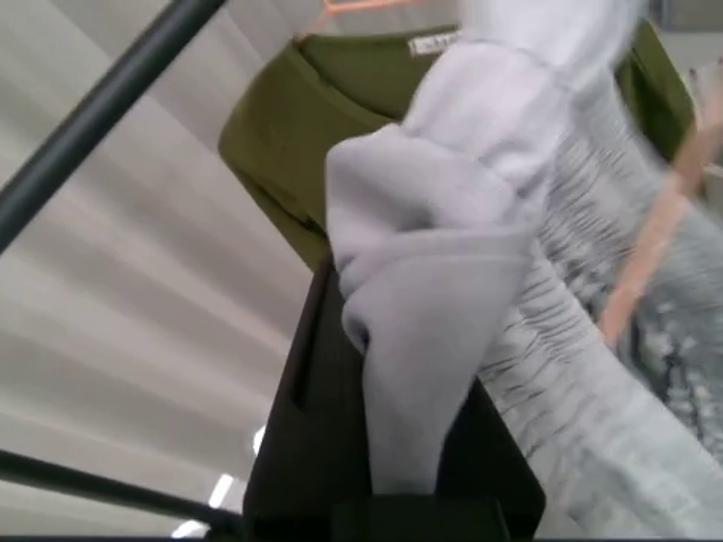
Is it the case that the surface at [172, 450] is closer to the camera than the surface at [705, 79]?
Nope.
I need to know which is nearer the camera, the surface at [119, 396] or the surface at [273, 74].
surface at [273, 74]
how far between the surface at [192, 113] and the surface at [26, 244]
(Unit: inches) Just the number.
14.9
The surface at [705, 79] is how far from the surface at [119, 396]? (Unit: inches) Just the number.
50.9
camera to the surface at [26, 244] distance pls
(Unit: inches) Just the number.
31.4
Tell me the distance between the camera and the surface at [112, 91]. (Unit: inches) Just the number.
12.1
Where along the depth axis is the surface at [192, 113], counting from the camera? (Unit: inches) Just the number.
35.5
